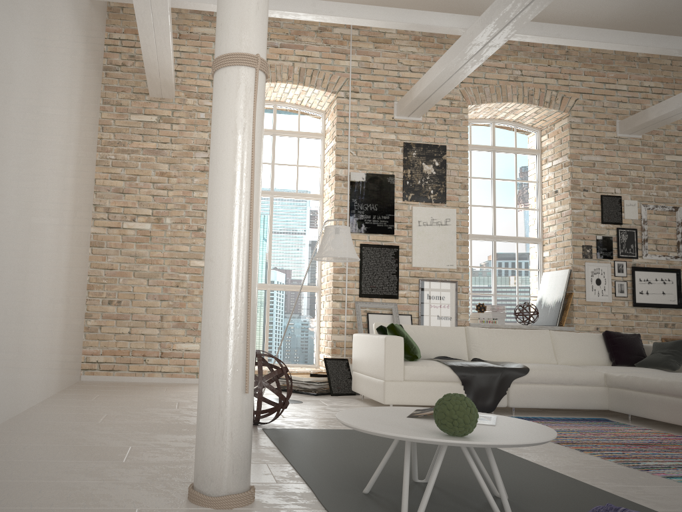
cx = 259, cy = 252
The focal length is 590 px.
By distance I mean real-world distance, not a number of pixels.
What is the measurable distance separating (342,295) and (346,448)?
154 inches

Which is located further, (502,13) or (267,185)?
(267,185)

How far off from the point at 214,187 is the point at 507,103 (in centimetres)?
672

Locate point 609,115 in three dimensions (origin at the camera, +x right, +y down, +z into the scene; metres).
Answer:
(4.80, -1.88, 8.14)

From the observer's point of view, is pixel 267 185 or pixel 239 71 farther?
pixel 267 185

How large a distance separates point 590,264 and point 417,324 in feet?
8.27

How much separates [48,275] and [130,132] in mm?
2789

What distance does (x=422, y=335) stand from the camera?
241 inches

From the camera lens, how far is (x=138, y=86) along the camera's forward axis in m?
7.42

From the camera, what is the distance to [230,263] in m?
2.50

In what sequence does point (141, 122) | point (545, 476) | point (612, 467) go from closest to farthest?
point (545, 476), point (612, 467), point (141, 122)

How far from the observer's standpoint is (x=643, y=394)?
5019 millimetres

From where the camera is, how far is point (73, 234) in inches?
241

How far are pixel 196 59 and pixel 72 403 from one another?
4549 mm

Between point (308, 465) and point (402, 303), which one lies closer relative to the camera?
point (308, 465)

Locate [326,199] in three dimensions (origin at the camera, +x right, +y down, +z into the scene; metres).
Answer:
(0.91, -0.72, 8.04)

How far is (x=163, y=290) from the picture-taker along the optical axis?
7167mm

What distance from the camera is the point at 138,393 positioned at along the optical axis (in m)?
5.96

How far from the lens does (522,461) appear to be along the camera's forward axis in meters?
3.41

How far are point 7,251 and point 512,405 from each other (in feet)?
14.4

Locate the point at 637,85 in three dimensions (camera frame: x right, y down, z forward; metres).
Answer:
(5.25, -2.32, 8.25)

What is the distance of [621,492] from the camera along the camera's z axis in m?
2.85

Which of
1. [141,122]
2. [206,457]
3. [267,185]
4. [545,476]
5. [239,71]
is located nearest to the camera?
[206,457]
